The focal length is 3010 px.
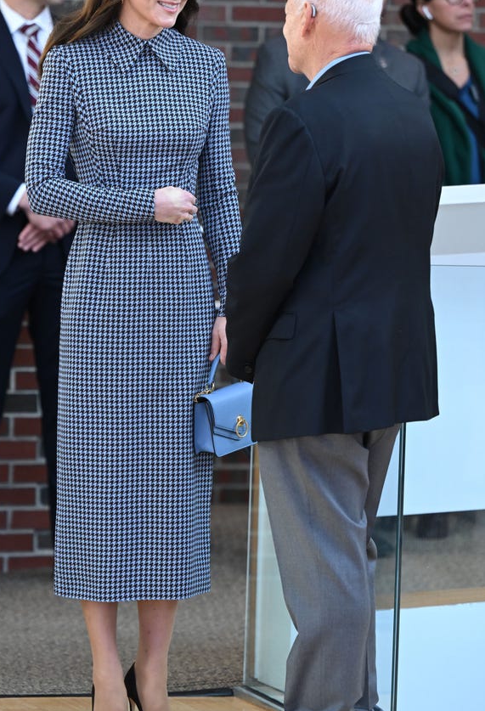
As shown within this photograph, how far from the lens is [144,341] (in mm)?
6124

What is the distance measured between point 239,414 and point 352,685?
75 centimetres

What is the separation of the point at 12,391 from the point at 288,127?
4630 mm

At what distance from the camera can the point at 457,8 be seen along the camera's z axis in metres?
10.4

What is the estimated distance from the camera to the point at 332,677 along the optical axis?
550cm

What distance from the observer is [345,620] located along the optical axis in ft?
18.0

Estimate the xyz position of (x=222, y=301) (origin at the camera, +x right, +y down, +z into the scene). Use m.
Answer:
(-0.04, -0.11, 6.44)

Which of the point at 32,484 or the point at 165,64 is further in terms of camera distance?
the point at 32,484

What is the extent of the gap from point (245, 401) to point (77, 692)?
4.38ft

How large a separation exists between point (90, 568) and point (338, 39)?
131 centimetres

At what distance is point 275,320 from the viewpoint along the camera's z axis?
214 inches

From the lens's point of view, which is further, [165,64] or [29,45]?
[29,45]

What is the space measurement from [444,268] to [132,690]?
1096 millimetres

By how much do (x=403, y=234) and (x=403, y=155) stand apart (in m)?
0.15

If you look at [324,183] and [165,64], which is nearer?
[324,183]

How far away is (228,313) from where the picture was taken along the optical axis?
5507 mm

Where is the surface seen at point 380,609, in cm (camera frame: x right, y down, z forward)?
(29, 53, 628)

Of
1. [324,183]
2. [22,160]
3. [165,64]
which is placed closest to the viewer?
[324,183]

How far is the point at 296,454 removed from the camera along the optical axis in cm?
549

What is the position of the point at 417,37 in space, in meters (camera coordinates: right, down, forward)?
(0.62, -1.12, 10.66)

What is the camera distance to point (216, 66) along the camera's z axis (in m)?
6.39

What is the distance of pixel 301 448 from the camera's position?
18.0 ft

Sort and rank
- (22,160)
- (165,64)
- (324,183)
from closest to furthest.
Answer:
(324,183) → (165,64) → (22,160)
